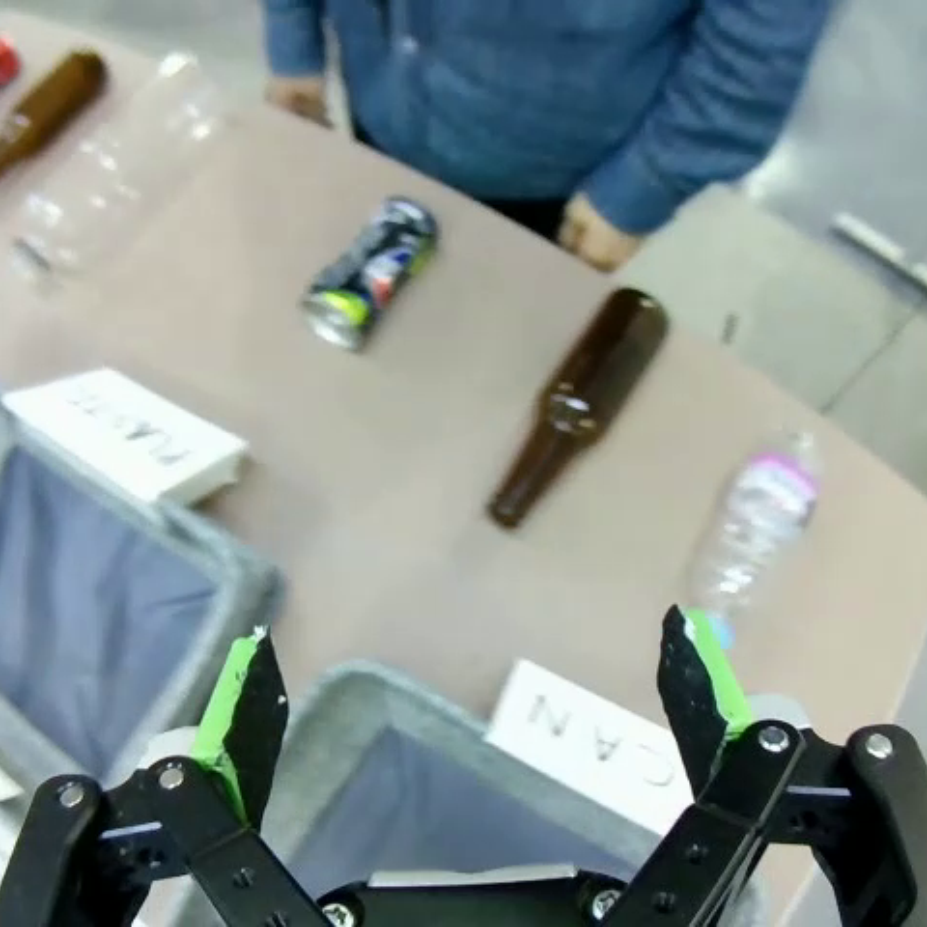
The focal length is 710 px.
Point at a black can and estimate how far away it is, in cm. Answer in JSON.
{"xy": [354, 290], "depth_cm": 47.2}
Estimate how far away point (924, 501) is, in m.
0.496
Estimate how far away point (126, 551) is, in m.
0.453
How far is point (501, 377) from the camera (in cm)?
50.6
